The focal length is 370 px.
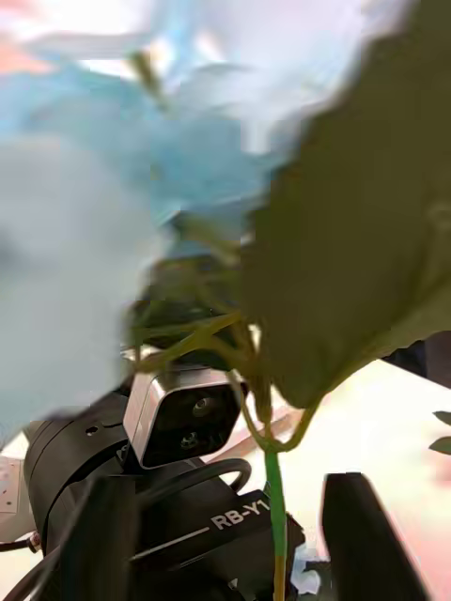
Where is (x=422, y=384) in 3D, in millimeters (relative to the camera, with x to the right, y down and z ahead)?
(313, 129, 569)

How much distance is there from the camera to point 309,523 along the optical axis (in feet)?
1.398

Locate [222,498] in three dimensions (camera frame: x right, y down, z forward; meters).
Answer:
(0.001, 0.092, 0.172)

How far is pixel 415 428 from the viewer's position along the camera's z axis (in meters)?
0.498

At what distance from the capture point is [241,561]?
0.148m

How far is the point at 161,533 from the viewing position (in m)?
0.151

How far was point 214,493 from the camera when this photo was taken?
0.175 metres

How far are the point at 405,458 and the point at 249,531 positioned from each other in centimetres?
39.4

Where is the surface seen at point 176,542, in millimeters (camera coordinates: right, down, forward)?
(-18, 97, 147)

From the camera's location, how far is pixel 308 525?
0.424 metres

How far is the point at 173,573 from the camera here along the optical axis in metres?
0.136

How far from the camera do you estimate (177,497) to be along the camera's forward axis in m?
0.173

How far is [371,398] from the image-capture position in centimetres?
57.8
